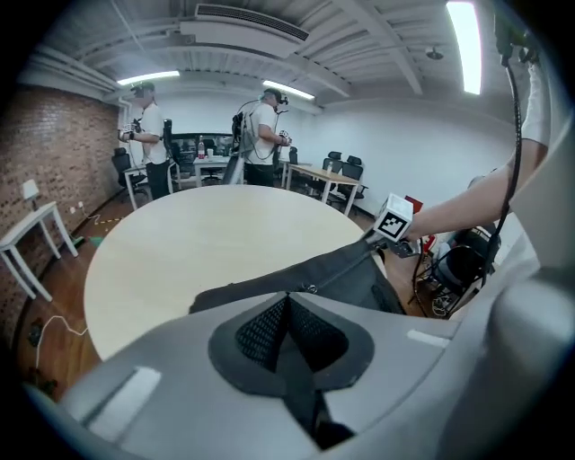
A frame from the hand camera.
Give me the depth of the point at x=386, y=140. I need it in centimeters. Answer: 221.0 centimeters
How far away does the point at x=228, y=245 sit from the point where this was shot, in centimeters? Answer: 36.1 centimeters
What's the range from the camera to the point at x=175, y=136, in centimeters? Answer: 267.4 centimeters
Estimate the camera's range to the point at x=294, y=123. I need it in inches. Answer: 155.2 inches
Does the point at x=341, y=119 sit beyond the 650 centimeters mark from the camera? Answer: no
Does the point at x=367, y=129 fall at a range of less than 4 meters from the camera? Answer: yes
